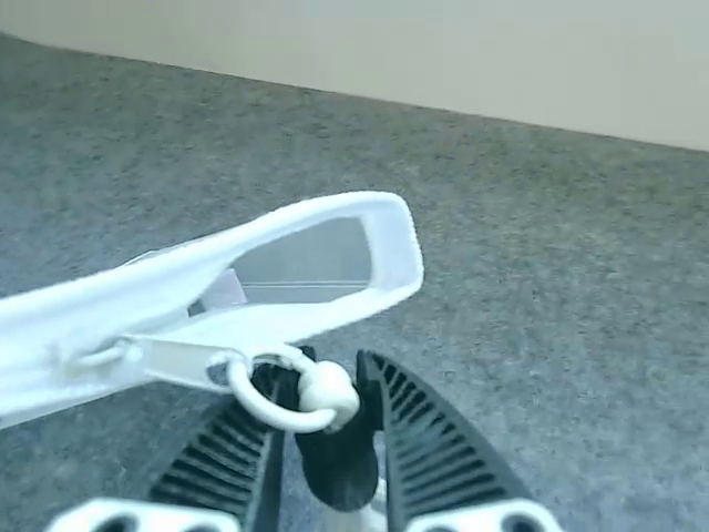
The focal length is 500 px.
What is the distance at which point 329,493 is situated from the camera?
0.372ft

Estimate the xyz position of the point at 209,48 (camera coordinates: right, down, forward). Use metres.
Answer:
(-0.142, -0.197, 0.452)

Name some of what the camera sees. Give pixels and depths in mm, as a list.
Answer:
- pale wall (443, 44): 387 mm

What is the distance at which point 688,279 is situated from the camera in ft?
0.932

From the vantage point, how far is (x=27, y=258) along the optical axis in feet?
1.022

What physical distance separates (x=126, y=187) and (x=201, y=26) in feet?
0.577

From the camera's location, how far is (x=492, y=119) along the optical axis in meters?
0.407

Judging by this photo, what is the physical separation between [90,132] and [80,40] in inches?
5.78

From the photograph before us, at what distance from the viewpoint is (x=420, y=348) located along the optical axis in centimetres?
25.6

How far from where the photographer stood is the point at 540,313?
27.0 centimetres

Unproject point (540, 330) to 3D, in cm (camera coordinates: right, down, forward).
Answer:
(9.0, 3.4, 26.2)

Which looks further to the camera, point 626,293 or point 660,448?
point 626,293

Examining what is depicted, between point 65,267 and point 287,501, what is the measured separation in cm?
20.5

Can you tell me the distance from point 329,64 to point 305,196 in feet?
0.490

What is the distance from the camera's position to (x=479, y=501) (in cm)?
8.0

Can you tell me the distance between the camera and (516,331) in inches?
10.30

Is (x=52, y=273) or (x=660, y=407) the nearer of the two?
(x=660, y=407)

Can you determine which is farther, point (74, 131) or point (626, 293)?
point (74, 131)
